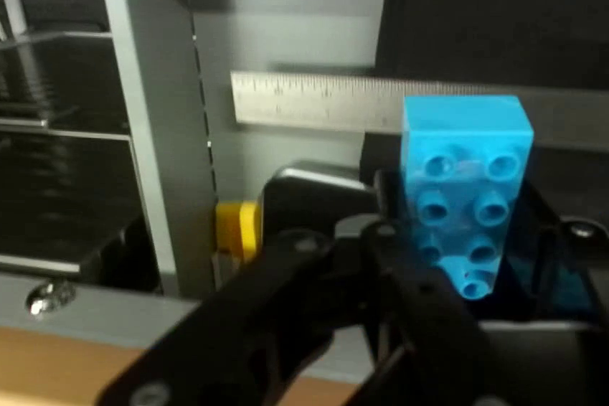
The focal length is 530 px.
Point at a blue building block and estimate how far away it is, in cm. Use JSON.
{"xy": [468, 133], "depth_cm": 13.6}
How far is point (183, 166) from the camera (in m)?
0.292
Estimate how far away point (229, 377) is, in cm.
8.3
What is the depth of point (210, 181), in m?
0.321
